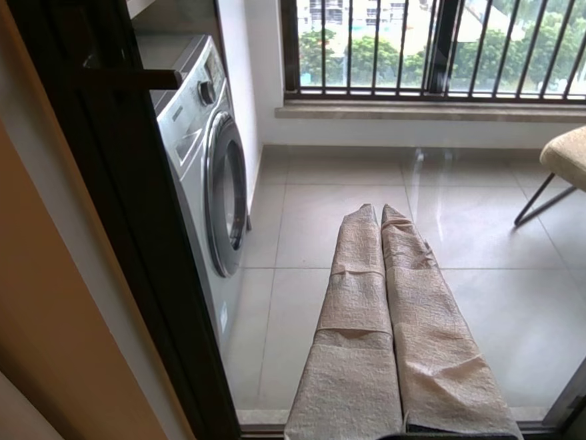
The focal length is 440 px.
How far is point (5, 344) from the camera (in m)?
0.704
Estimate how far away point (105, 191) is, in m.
0.614
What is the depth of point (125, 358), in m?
0.745
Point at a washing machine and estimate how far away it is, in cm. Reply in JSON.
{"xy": [194, 111], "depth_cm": 102.7}
